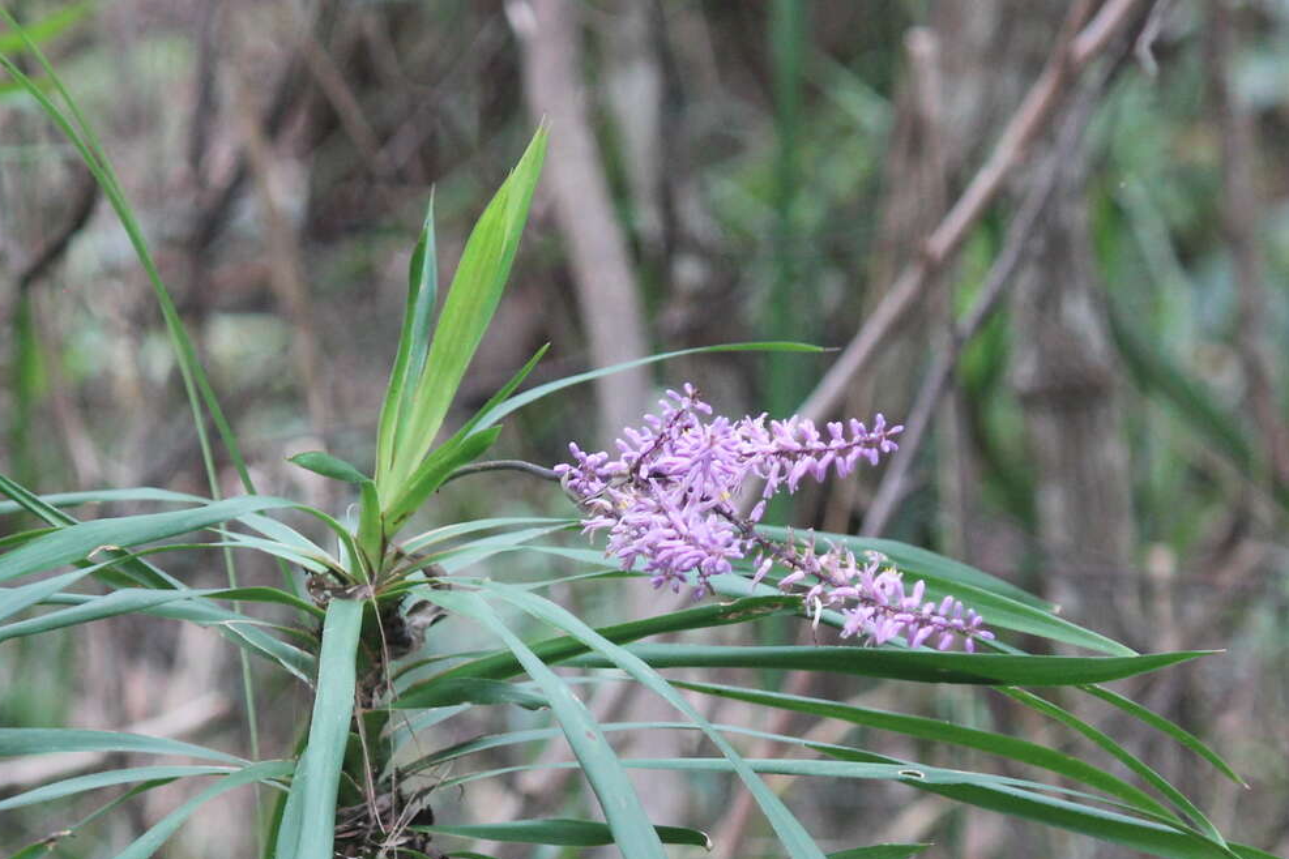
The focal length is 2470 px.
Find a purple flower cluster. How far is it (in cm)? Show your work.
Pixel: (721, 504)
Endpoints: (571, 445), (984, 627)
Span in pixels = √((984 - 571)² + (627 - 445)²) = 451 px
Actual span ≈ 18.3 cm
Depth = focal length · actual span / span in pixels = 2470 · 18.3 / 451 = 100.2 cm
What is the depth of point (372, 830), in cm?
103.6
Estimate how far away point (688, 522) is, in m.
0.992
